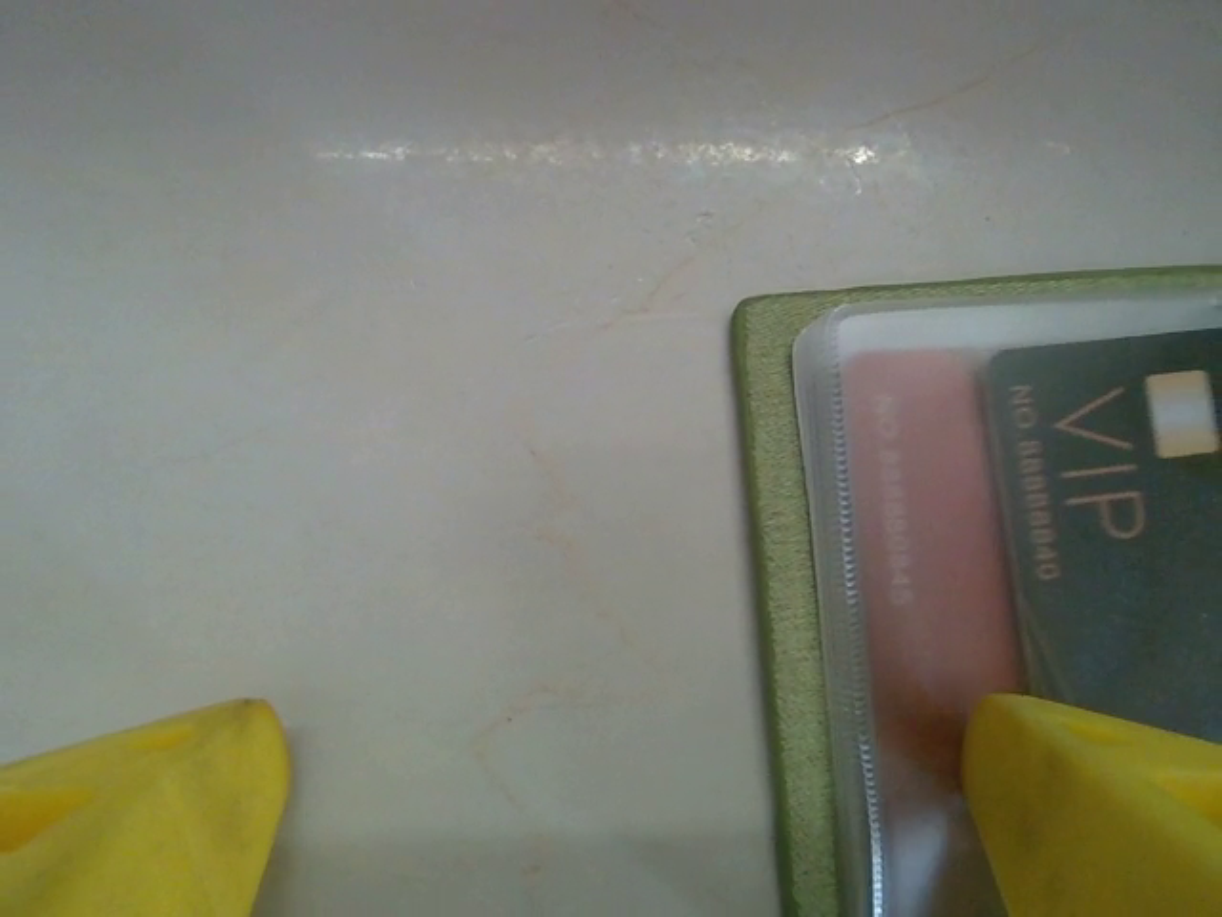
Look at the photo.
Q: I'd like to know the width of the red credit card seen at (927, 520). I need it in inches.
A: 0.7 inches
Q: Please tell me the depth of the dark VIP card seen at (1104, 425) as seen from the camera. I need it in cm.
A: 9.7 centimeters
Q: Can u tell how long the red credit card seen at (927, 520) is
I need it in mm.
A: 56 millimeters
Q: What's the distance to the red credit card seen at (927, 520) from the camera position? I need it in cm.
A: 9.7 centimeters
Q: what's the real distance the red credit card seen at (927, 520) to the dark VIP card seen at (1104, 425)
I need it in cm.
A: 2.6 centimeters
